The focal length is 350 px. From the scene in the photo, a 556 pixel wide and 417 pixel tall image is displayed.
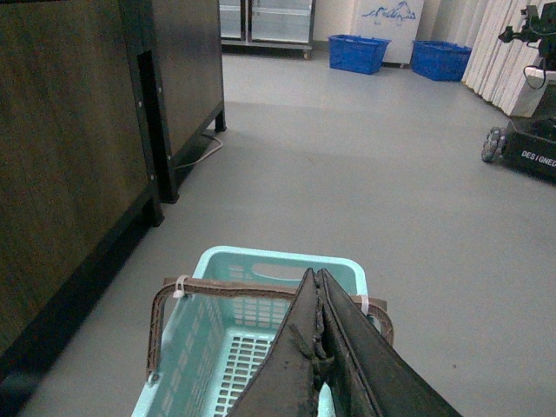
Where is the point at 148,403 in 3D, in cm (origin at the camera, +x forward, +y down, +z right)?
(38.4, 21.2, -14.4)

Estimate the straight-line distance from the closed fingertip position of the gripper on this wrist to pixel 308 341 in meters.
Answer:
0.03

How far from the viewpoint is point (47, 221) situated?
566 mm

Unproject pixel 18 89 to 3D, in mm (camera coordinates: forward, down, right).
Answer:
(502, -182, -379)

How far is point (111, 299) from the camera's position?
28.48 inches

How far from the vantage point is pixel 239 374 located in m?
0.61

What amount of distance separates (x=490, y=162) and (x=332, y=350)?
1.67 m

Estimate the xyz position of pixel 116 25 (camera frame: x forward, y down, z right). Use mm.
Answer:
(726, -397, -340)

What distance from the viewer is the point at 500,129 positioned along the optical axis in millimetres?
1428

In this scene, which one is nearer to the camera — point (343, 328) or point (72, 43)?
point (343, 328)

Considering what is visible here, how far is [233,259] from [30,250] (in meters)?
0.31

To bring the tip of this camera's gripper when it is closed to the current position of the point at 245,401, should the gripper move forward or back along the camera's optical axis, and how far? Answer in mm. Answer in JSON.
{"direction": "back", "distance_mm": 45}

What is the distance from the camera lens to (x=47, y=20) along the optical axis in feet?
1.80

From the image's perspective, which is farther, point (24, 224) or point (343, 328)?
point (24, 224)

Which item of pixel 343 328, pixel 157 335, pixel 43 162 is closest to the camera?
pixel 343 328

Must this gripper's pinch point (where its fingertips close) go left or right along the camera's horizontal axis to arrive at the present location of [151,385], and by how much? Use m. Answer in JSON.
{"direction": "left", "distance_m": 0.158}

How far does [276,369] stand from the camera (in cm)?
6.3

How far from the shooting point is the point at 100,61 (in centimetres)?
68.1

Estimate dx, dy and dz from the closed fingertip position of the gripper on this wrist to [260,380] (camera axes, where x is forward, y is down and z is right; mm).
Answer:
(-40, 12, -13)

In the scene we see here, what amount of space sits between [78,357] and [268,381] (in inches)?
27.35

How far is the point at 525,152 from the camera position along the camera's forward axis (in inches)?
52.82

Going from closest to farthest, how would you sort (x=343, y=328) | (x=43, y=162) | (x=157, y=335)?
(x=343, y=328) < (x=157, y=335) < (x=43, y=162)

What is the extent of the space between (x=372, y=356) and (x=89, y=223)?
0.72m

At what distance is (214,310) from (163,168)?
525mm

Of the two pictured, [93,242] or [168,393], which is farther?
[93,242]

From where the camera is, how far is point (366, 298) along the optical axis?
38.5 centimetres

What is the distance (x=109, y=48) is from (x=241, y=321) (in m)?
0.62
